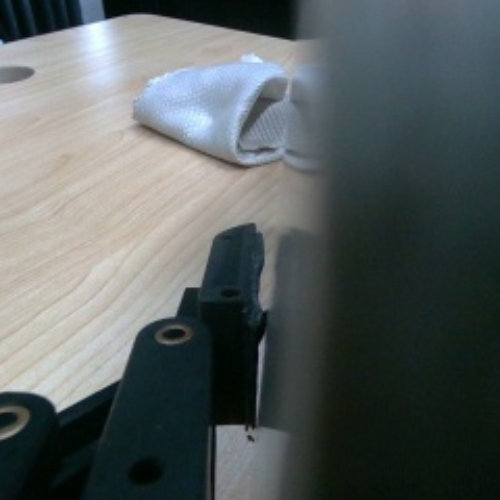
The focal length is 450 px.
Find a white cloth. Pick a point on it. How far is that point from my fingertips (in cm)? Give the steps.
Where the fingertips would meet: at (294, 280), depth ≈ 11.4 cm
White cloth: at (217, 107), depth ≈ 27.2 cm
Forward = object depth − fingertip depth = 27.2 − 11.4 = 15.8 cm
Right of the fingertips ≈ -3.3 cm
Down from the fingertips ≈ -9.4 cm
Distance = √(forward² + right² + down²) = √(15.8² + (-3.3)² + (-9.4)²) = 18.7 cm
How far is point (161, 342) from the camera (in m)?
0.075
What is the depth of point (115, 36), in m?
0.487
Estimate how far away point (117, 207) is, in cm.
23.0
